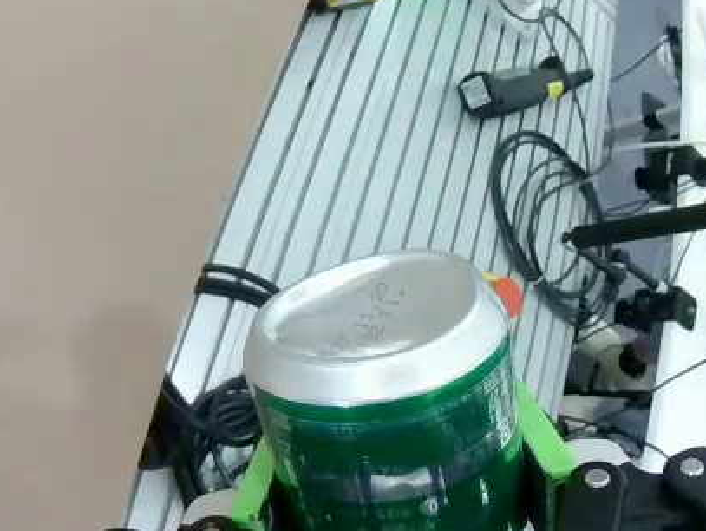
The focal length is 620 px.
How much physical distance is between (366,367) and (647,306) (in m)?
0.742

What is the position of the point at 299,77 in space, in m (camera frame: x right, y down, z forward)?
(-0.054, -0.184, 0.592)

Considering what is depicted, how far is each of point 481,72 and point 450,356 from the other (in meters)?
0.670

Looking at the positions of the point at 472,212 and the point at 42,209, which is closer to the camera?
the point at 42,209

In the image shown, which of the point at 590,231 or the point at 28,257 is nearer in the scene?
the point at 28,257

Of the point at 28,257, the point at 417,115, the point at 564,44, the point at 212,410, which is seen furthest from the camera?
the point at 564,44

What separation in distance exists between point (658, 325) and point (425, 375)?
0.726 metres

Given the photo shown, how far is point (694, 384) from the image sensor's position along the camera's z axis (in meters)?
0.714

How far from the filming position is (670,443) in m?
0.675

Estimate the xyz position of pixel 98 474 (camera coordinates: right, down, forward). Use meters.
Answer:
(-0.150, 0.122, 0.333)

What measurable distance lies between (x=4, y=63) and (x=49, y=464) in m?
0.233

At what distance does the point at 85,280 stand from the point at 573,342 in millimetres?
611

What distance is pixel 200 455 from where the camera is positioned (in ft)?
1.533

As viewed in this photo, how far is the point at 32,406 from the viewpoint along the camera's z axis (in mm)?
316

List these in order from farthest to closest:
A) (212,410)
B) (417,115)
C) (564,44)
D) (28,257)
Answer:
(564,44)
(417,115)
(212,410)
(28,257)

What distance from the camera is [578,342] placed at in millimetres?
766

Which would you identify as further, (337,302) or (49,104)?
(49,104)

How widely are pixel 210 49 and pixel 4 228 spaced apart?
0.178m

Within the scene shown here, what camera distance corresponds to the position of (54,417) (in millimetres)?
323

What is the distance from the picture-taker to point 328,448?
10.3 centimetres

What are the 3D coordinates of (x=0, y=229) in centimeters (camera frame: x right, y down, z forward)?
(-19.8, -1.9, 31.4)

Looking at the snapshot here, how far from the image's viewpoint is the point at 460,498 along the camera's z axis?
0.105 m

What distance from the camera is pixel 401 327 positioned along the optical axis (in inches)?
4.21
